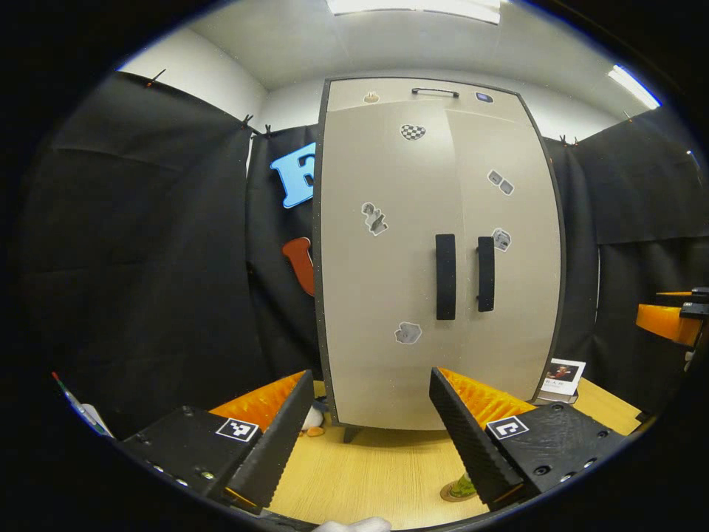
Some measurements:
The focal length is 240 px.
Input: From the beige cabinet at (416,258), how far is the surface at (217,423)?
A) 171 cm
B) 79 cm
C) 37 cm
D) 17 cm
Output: C
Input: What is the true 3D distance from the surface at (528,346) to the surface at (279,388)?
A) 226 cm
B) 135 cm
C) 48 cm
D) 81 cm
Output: C
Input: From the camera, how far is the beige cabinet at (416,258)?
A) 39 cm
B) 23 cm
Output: A
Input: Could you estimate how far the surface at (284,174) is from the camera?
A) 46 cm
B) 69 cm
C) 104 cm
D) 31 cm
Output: C
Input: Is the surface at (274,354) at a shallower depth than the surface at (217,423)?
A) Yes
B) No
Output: B
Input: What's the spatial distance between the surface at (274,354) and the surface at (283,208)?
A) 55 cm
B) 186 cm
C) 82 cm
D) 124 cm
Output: C
